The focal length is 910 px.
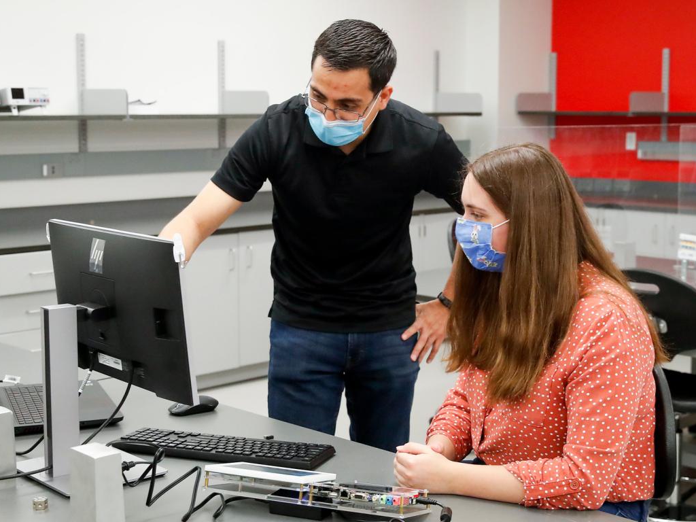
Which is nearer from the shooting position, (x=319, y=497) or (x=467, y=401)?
(x=319, y=497)

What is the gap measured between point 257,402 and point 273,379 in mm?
2336

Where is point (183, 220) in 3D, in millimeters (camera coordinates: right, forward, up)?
(-356, 1965, 87)

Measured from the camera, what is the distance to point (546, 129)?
14.7ft

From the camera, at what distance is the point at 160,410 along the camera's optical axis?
1.94 m

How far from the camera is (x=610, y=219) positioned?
4232 mm

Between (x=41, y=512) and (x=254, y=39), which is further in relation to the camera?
(x=254, y=39)

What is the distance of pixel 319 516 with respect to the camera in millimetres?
1368

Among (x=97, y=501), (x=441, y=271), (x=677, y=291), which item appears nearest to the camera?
(x=97, y=501)

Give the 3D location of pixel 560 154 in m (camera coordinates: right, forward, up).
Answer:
(1.10, 4.70, 0.55)

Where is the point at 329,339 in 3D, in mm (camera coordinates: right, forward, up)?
(-40, 2037, -176)

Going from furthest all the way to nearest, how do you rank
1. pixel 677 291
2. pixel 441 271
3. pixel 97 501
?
pixel 441 271 → pixel 677 291 → pixel 97 501

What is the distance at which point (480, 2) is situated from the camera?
6215 mm

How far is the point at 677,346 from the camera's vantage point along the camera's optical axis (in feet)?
9.26

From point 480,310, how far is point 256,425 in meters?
0.52

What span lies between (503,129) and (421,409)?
1526mm

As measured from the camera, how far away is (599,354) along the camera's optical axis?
1.41 metres

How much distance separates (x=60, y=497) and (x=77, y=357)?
0.24m

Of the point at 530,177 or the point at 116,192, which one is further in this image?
the point at 116,192

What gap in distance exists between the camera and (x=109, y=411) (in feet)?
6.16

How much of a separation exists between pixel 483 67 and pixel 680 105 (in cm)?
132

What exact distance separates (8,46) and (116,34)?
1.87ft

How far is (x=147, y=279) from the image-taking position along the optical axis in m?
1.51
